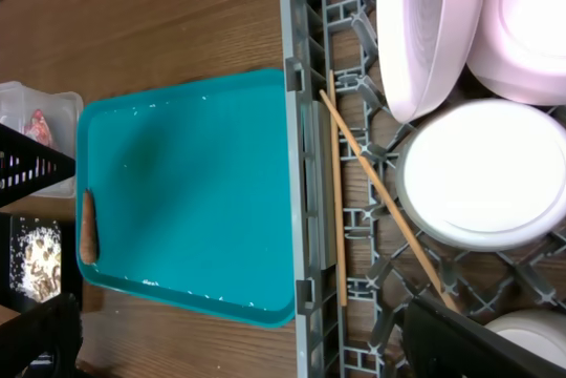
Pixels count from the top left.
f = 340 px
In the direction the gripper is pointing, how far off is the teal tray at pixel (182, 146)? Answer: ~38.7 cm
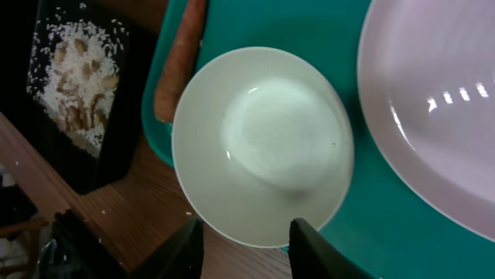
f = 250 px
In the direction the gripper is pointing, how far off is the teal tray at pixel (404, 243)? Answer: ~4.4 cm
